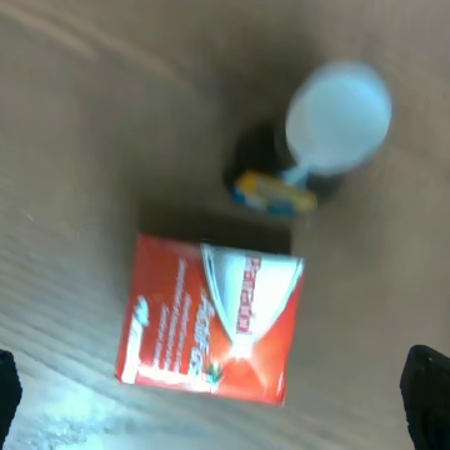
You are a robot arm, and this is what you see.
Input: Would the test x < width / 2 evaluate to true for the bottle at (335,119)?
Output: No
Input: Suppose the bottle at (335,119) gets flicked horizontally so it leaves the picture as soon as possible. Does it go left or right?
Output: Right
